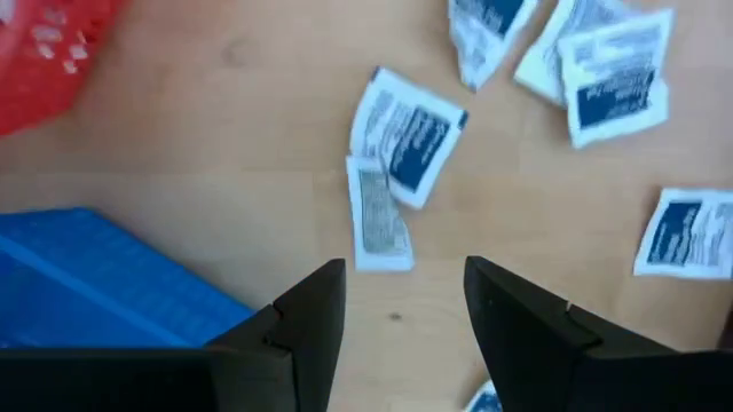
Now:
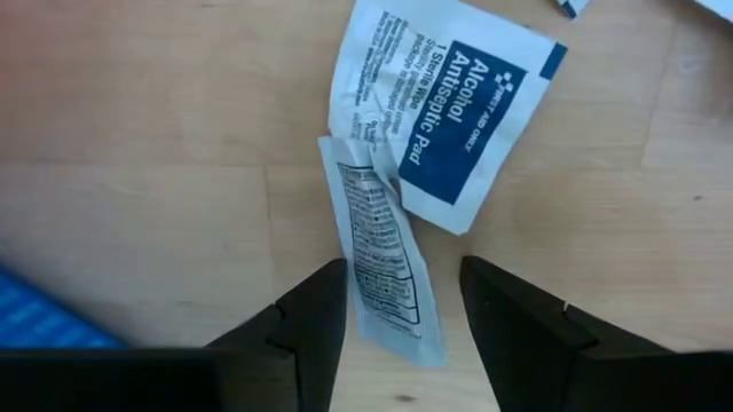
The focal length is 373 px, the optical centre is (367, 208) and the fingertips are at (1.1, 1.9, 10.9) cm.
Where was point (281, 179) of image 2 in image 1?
[322, 179]
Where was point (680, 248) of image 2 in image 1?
[542, 212]
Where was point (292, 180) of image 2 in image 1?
[328, 180]
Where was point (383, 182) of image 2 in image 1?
[381, 180]
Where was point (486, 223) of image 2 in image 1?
[433, 202]
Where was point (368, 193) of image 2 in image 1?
[372, 187]
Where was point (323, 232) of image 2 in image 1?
[344, 211]
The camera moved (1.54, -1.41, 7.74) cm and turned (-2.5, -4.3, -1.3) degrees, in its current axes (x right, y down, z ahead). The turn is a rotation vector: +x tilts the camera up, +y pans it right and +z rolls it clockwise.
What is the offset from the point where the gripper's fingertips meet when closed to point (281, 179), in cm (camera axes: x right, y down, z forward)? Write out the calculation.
Same point in image 1: (322, 179)
Lens distortion: small
Corrected for the turn = (322, 179) rotated by (2.5, 4.3, 1.3) degrees = (351, 162)
Shift in x = 351 - 281 = 70 px
Pixels from centre = 351 - 367 = -16 px
Depth = (focal length * move right - pixels from centre * move ahead) / shift = (373 * 1.54 - (-16) * 7.74) / 70 = (574.42 - (-123.84)) / 70 = 698.26 / 70 = 10.0 cm
Right of the camera = (x - centre x) * depth / focal length = (281 - 367) * 10.0 / 373 = -2.3 cm
Down from the camera = (y - centre y) * depth / focal length = (179 - 208) * 10.0 / 373 = -0.8 cm
Offset = (right, down, depth) - fingertips = (-2.3, -0.8, 10.0) - (1.1, 1.9, 10.9) = (-3.4, -2.7, -0.9) cm
Between the fingers? no
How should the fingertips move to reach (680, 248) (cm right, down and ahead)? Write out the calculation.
Same point in image 1: (542, 212)
Lens distortion: small
Corrected for the turn = (542, 212) rotated by (2.5, 4.3, 1.3) degrees = (578, 200)
Shift in x = 578 - 680 = -102 px
Pixels from centre = 578 - 367 = 211 px
Depth = (focal length * move right - pixels from centre * move ahead) / shift = (373 * 1.54 - 211 * 7.74) / (-102) = (574.42 - 1633.14) / (-102) = -1058.72 / (-102) = 10.4 cm
Right of the camera ≈ 8.9 cm
Down from the camera ≈ 1.2 cm
Offset = (right, down, depth) - fingertips = (8.9, 1.2, 10.4) - (1.1, 1.9, 10.9) = (7.8, -0.7, -0.5) cm
Between the fingers? no
